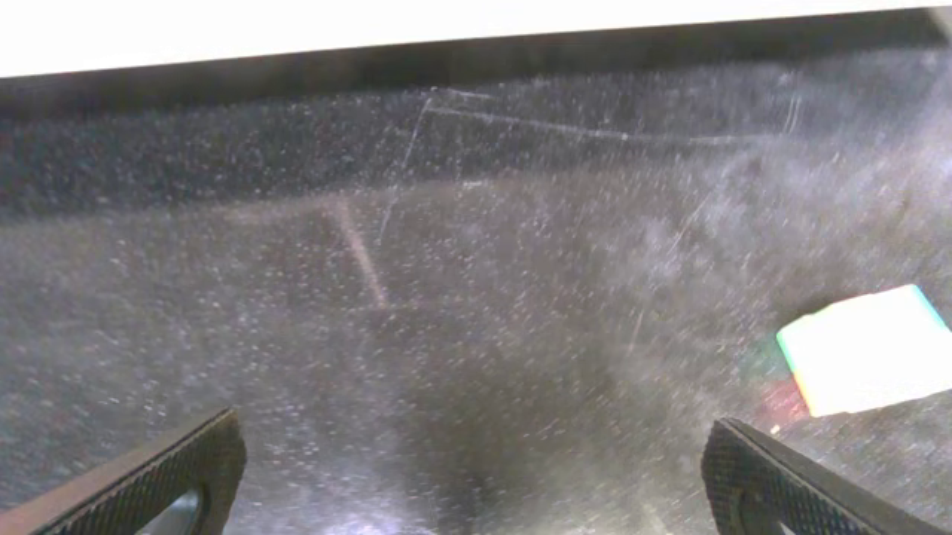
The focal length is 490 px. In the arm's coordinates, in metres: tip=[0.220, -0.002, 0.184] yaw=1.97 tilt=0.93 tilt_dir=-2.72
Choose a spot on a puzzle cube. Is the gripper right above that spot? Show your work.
Puzzle cube: at (863, 351)
Going straight down, the gripper lands at: (479, 469)
Offset right in the picture ≈ 0.201 m
Offset up in the picture ≈ 0.060 m
Picture right, in the arm's axes = (cos(yaw), sin(yaw)) = (cos(1.97), sin(1.97)) = (-0.389, 0.921)
Picture up, in the arm's axes = (-sin(yaw), cos(yaw)) = (-0.921, -0.389)
Move = offset right × picture right + offset up × picture up = 0.201 × (-0.389, 0.921) + 0.060 × (-0.921, -0.389) = (-0.133, 0.162) m
Target = tip + move = (0.220, -0.002) + (-0.133, 0.162) = (0.087, 0.160) m
Distance to move = √((-0.133)² + 0.162²) = 0.210 m
Lined up (within 0.02 m)? 0.210 ≥ 0.02, so no
